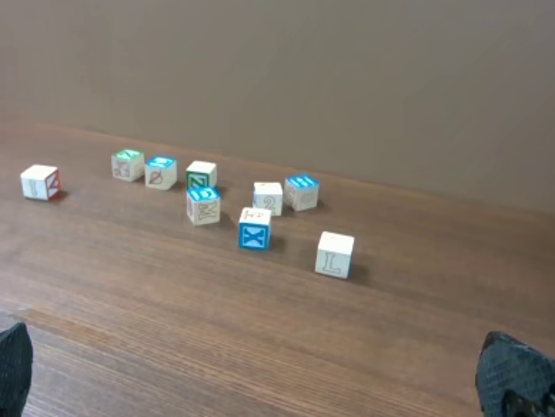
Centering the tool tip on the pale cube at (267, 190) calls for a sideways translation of 11 mm to the right.
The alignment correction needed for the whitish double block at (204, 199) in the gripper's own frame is 56 mm to the left and 147 mm down.
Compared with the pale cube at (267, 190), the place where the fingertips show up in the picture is lower.
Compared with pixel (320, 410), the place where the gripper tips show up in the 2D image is higher.
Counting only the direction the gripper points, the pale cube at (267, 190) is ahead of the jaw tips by 402 mm.
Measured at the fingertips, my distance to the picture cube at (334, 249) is 337 mm.
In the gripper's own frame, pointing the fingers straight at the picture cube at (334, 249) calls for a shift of 70 mm to the right and 158 mm down.
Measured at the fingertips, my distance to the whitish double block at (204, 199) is 401 mm.
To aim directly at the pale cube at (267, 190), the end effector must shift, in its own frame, down.
